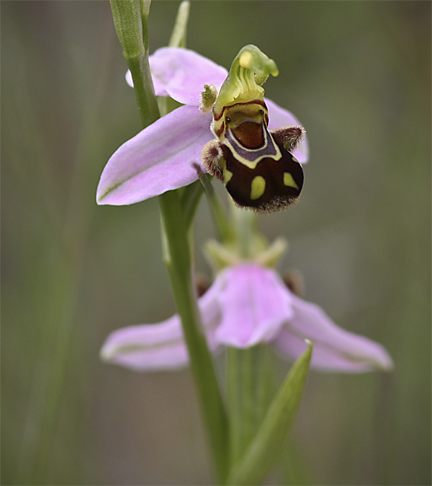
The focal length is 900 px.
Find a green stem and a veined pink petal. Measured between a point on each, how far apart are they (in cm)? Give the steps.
Green stem: pixel (194, 327), depth ≈ 8.5 cm
Veined pink petal: pixel (329, 342), depth ≈ 10.2 cm
Gap in the image plane ≈ 1.5 cm
Depth gap = 10.2 - 8.5 = 1.7 cm
Straight-line distance = √(gap in the image plane² + depth gap²) = √(1.5² + 1.7²) = 2.3 cm
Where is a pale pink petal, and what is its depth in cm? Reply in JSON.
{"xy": [161, 339], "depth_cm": 10.1}
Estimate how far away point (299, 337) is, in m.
0.102
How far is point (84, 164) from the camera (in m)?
0.112
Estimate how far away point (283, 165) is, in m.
0.077
